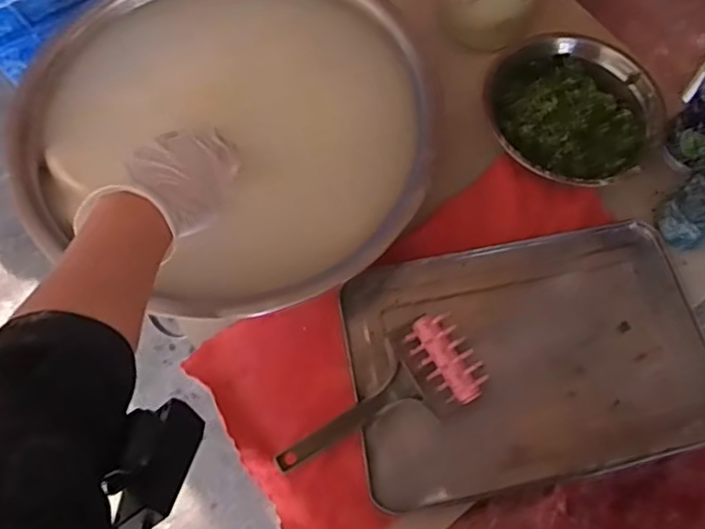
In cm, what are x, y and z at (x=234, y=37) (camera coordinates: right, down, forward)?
(-10.7, -21.1, 56.2)

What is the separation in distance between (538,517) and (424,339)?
191 mm

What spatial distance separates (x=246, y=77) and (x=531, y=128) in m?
0.289

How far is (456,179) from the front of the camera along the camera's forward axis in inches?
23.89

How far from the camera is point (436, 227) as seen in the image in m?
0.607

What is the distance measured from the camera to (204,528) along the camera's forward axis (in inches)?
49.20

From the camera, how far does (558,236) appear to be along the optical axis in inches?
23.35

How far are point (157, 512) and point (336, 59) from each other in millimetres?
426

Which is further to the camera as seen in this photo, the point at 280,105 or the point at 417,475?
the point at 280,105

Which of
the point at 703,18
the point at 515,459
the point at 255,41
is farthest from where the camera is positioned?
the point at 703,18

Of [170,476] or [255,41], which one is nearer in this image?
[170,476]

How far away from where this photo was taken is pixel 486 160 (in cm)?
60.8

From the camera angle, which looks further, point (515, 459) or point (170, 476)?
point (515, 459)

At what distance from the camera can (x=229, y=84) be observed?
0.572 m

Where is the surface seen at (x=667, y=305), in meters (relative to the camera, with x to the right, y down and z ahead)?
(0.318, 0.041, 0.556)

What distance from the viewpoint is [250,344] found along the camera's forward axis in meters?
0.591

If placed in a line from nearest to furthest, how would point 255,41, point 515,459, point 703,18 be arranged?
point 515,459 → point 255,41 → point 703,18

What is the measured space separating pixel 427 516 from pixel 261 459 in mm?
160

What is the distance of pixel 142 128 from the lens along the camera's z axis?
567 millimetres

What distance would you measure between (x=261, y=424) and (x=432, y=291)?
0.206 m

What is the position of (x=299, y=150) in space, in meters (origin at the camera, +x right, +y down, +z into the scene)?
(-0.051, -0.114, 0.596)

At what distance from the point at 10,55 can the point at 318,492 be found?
557 millimetres

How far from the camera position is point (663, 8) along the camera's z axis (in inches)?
49.74
